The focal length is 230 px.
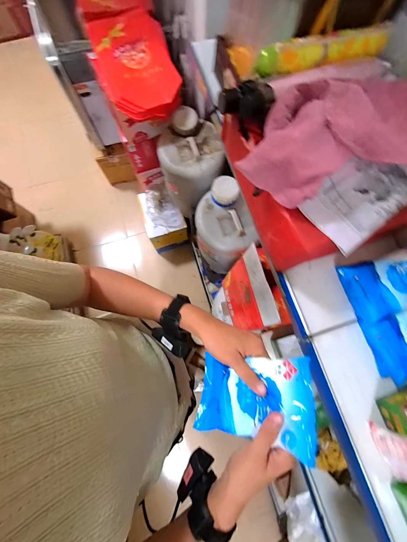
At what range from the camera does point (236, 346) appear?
0.323 m

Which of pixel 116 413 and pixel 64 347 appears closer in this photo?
pixel 64 347

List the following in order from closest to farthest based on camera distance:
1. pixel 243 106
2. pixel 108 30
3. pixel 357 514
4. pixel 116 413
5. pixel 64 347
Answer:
1. pixel 64 347
2. pixel 116 413
3. pixel 243 106
4. pixel 357 514
5. pixel 108 30

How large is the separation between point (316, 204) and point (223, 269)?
65.6cm

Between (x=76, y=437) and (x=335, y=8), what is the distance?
69.4cm

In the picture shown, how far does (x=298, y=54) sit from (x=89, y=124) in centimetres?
126.3

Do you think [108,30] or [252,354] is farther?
[108,30]

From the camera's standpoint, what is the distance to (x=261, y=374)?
0.309 metres

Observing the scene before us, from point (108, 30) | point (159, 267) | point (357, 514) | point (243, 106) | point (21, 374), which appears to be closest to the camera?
point (21, 374)

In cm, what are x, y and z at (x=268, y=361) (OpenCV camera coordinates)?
(8.9, 12.6, 31.2)

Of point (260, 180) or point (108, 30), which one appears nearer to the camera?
point (260, 180)

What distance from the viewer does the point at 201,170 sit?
0.861 m

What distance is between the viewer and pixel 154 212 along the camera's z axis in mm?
1314

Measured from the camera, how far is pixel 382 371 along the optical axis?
45.3 cm

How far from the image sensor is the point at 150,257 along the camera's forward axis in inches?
62.66

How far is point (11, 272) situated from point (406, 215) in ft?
1.993

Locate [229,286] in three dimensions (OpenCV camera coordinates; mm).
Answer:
(98, 56, 839)

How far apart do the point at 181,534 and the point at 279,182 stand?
1.711ft

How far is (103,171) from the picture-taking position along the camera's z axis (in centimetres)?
157.0

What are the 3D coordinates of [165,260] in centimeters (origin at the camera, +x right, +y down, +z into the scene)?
(-26.7, -7.1, 158.6)

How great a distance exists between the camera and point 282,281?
49.7 cm

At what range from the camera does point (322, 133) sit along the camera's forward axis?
1.018 ft

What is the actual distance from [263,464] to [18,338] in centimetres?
30.7
